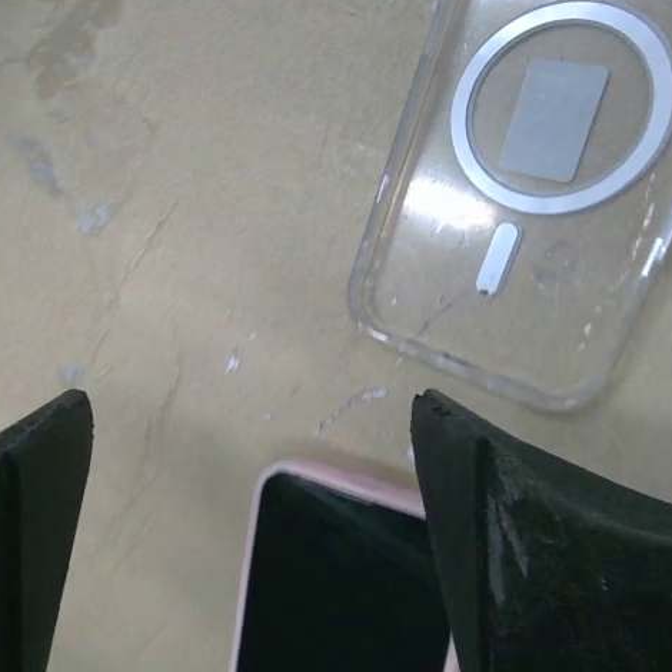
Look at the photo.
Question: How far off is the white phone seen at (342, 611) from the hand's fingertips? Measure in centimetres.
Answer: 9.4 cm away.

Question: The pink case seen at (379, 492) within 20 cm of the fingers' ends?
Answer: Yes.

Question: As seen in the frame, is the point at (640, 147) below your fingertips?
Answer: No.

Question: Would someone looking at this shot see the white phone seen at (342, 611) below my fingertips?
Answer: Yes.

